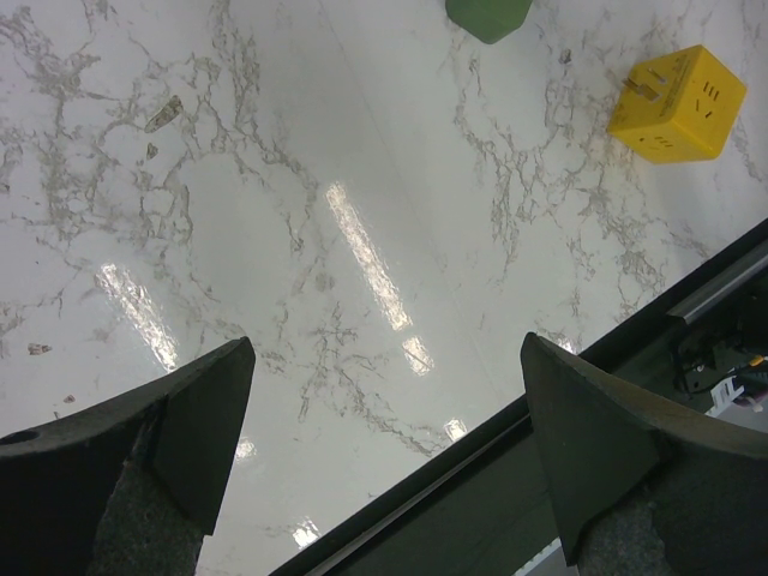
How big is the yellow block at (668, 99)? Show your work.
True span: about 7.9 cm
Edge pixels: (628, 83), (731, 126)
Span in the image = sqrt((731 - 628)^2 + (126 - 83)^2) = 112 px
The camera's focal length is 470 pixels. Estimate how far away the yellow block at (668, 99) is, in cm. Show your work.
Depth = focal length * true span / span in the image = 470 * 7.9 / 112 = 33.2 cm
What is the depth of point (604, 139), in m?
0.376
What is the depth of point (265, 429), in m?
0.316
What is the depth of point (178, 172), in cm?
27.0
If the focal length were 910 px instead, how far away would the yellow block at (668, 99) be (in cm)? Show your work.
Depth = focal length * true span / span in the image = 910 * 7.9 / 112 = 64.2 cm
